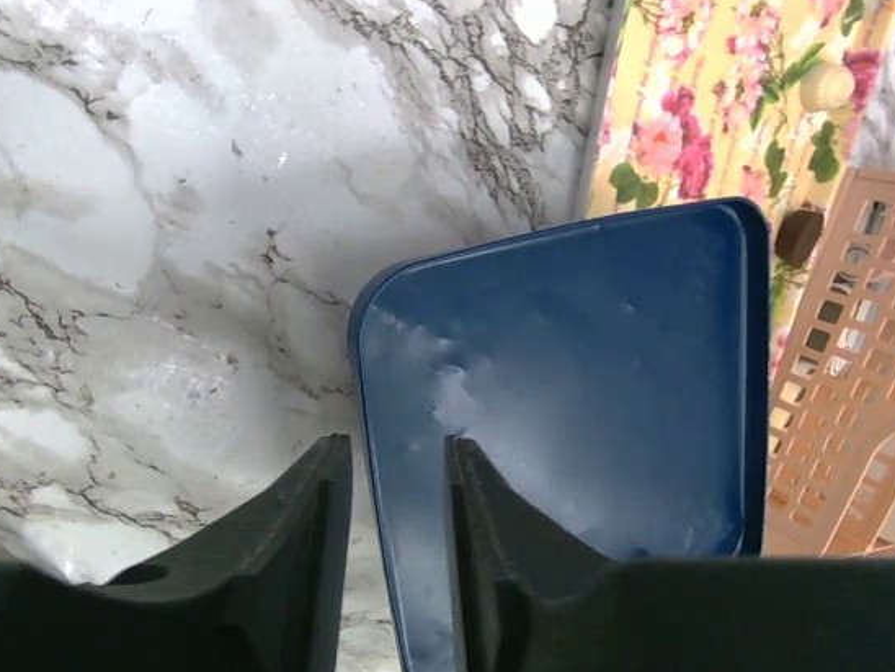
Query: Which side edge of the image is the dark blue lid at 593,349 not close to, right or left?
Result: left
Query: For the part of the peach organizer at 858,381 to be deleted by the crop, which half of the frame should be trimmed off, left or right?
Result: right
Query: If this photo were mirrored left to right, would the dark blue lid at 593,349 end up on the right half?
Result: no
